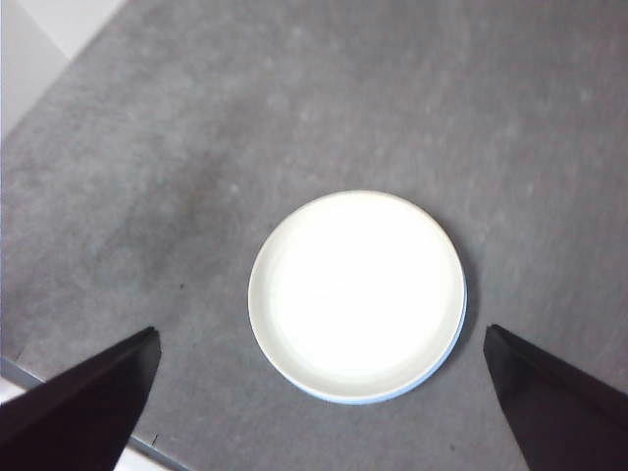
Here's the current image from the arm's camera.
Work out how far the white plate at (358,288) is from the camera's viewpoint. A rough figure will do. Tell me briefly. Estimated at 44 cm.
How far left or right should I steer the arm to line up with the white plate at (358,288)? A rough figure will do. Tell me briefly. About 4 cm right.
